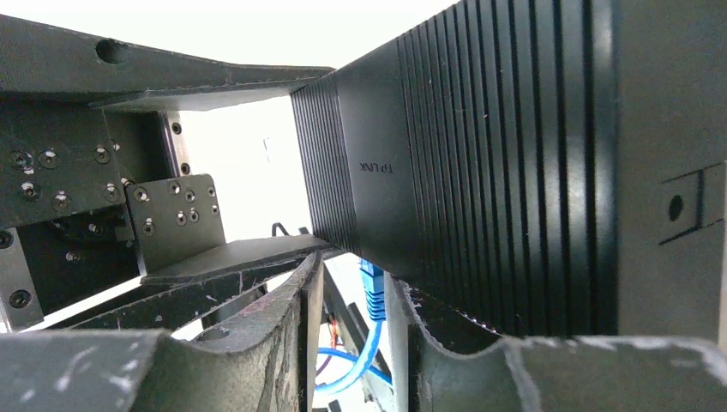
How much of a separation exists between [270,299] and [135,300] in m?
0.068

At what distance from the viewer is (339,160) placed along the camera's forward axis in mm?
136

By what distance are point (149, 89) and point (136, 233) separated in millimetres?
61

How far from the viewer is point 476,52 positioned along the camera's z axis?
7.0 centimetres

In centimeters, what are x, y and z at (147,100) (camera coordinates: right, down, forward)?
(-8.0, -4.0, 13.6)

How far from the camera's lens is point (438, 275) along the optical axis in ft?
0.319

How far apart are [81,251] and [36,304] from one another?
27mm

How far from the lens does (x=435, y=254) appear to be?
0.316 feet

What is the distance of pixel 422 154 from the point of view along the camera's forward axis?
92 mm

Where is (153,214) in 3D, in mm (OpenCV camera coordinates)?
(-91, 2, 160)

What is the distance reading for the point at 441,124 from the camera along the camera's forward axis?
0.273 ft

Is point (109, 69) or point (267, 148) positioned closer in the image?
point (109, 69)

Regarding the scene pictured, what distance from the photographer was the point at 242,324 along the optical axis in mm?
78

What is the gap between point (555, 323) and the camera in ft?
0.225

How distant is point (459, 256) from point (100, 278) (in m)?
0.148

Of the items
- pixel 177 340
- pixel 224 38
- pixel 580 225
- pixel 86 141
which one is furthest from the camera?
pixel 224 38

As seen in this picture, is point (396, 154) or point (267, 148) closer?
point (396, 154)
